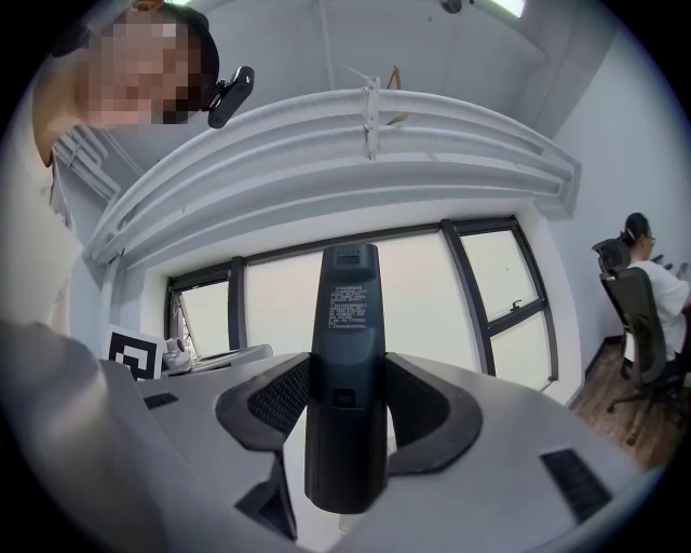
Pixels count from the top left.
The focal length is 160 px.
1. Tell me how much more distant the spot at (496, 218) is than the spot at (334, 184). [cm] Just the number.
19.9
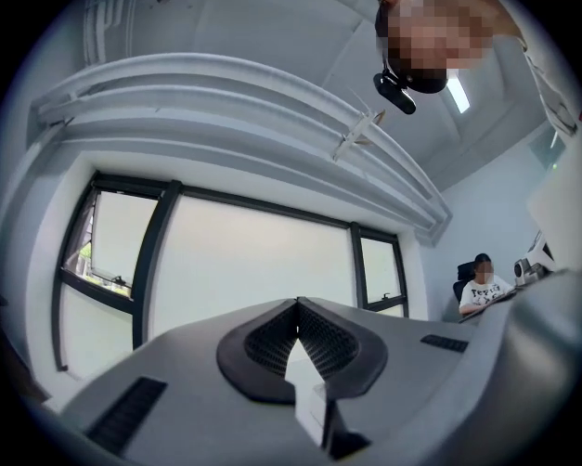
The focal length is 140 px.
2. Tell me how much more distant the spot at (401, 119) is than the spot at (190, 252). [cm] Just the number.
60.6
